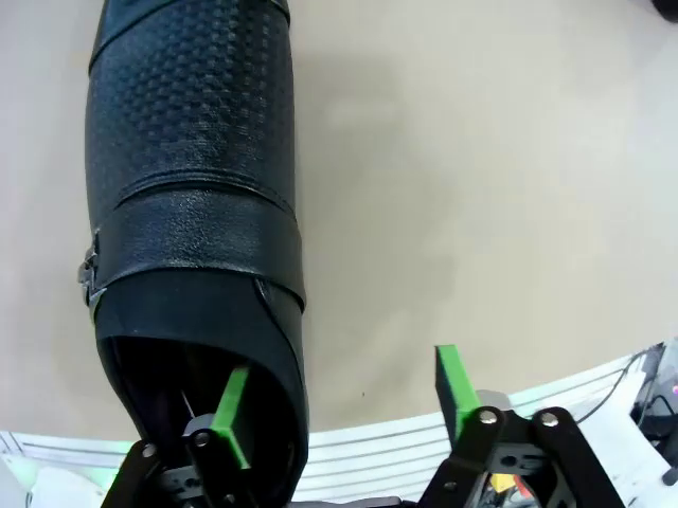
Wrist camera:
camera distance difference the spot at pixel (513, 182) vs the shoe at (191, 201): 9.3 cm
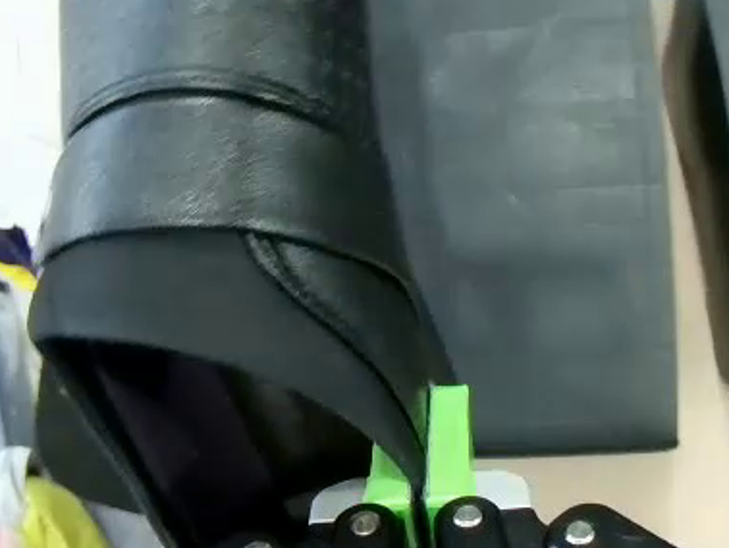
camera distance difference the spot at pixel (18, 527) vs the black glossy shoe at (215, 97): 116.5 cm
